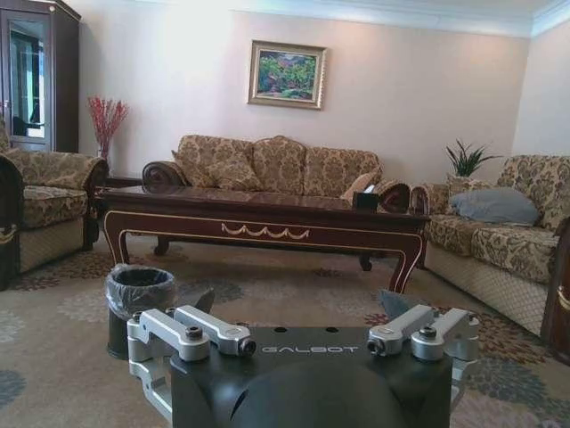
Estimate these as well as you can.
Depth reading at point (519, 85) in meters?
Point (519, 85) has a depth from the camera of 3.78 m.

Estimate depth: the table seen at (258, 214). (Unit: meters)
In this image, the depth of the table seen at (258, 214) is roughly 1.80 m.

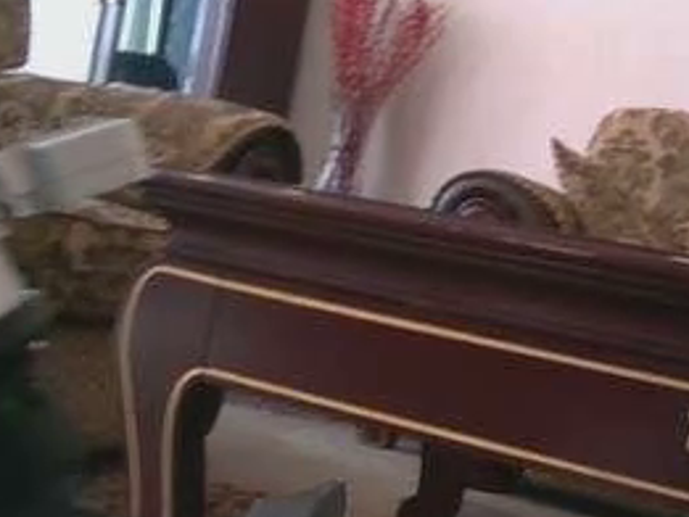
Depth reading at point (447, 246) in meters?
Point (447, 246) has a depth from the camera of 0.93 m.

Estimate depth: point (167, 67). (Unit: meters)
In this image, the depth of point (167, 67) is roughly 3.43 m.

